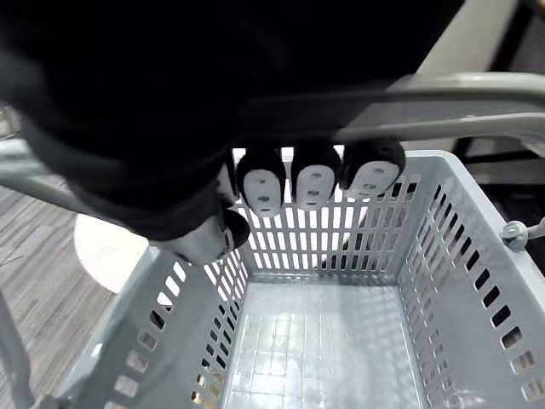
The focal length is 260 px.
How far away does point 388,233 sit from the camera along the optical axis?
0.311m

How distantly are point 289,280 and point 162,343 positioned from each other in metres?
0.221

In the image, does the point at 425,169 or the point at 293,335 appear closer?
the point at 425,169

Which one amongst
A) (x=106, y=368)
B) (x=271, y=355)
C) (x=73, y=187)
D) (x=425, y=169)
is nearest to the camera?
(x=73, y=187)

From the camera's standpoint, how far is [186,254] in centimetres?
8.5

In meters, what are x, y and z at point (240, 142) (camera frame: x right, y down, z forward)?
(-0.007, -0.021, 0.075)

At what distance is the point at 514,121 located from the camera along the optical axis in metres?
0.064

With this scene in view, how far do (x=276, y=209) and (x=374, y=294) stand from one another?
1.082 feet

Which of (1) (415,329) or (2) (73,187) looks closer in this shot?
(2) (73,187)

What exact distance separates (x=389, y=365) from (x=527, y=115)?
32.8cm

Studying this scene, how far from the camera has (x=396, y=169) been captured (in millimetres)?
75

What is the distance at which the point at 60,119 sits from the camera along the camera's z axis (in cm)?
4.7

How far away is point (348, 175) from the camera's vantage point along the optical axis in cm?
8.1

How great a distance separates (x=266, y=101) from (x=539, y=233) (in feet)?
0.731

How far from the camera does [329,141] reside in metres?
0.074

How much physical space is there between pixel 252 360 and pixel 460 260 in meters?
0.257

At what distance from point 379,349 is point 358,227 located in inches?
6.10

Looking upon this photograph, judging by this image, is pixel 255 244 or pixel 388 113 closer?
pixel 388 113

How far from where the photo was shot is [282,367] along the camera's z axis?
1.042 feet

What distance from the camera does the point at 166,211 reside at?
0.208ft

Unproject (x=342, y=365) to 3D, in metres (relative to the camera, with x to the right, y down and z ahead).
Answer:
(0.094, 0.183, 0.313)

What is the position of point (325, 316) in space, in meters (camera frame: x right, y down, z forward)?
(0.082, 0.139, 0.350)

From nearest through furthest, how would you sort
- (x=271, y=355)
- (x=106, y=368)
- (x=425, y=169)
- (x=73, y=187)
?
(x=73, y=187) < (x=106, y=368) < (x=425, y=169) < (x=271, y=355)
